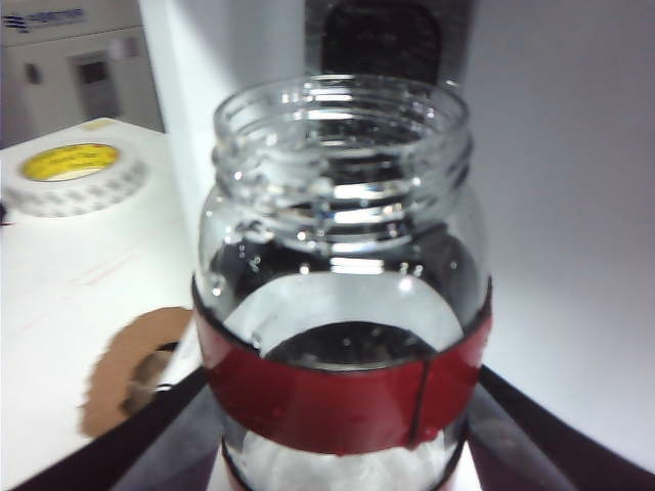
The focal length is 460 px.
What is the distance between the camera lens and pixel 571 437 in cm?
6.9

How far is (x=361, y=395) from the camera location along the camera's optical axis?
0.240 ft

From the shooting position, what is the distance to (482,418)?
0.252ft

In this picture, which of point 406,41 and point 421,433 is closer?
point 421,433

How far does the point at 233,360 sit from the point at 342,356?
1.9 centimetres

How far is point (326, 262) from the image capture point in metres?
0.08

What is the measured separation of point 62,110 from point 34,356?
1372 mm

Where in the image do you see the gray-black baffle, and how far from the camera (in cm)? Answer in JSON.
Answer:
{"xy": [380, 41], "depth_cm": 10.5}

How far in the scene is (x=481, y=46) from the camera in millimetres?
109

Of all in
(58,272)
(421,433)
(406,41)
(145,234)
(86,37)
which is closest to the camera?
(421,433)

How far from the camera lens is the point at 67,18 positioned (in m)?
1.32

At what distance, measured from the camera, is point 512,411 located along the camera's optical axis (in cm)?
7.6

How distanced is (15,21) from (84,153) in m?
1.08

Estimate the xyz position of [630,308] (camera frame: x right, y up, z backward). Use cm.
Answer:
(9.1, -1.9, -14.2)

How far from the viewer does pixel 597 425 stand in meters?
0.18

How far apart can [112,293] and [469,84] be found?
0.27 m

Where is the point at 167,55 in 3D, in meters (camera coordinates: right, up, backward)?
(-0.048, 0.055, -0.136)

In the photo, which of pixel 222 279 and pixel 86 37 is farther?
pixel 86 37
